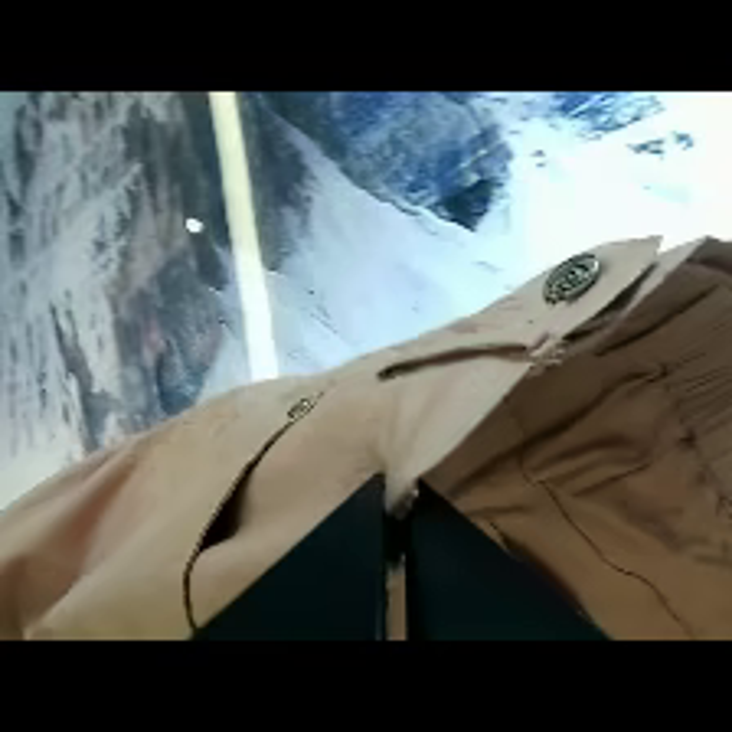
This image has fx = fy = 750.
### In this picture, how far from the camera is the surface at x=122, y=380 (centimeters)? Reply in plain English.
From where the picture was taken, the surface at x=122, y=380 is about 43.2 cm away.

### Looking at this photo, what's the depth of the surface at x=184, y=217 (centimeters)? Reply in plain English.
The camera is separated from the surface at x=184, y=217 by 39.4 cm.

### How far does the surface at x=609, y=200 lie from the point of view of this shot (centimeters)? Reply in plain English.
Seen from the camera, the surface at x=609, y=200 lies at a depth of 25.4 cm.

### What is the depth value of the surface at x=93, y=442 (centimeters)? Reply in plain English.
The surface at x=93, y=442 appears at a camera distance of 45.3 cm.

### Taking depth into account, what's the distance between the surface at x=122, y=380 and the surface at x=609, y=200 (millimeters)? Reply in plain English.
A string stretched from the surface at x=122, y=380 to the surface at x=609, y=200 would measure 282 mm.

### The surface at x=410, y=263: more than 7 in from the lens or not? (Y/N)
Y

